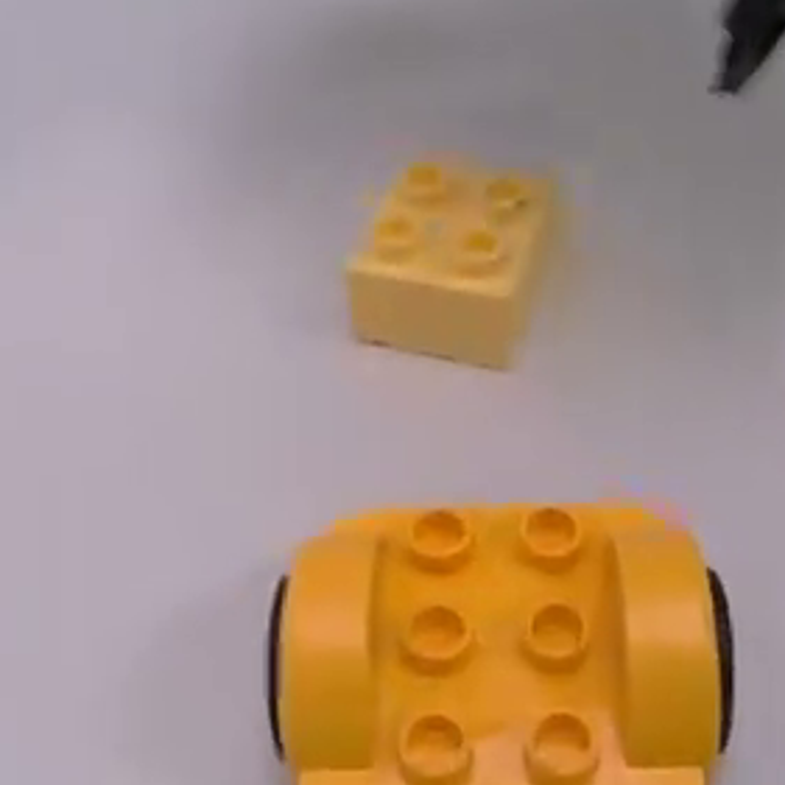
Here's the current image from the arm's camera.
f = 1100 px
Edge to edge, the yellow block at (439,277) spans 0.032 m.
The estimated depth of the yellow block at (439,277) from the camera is 0.198 m.
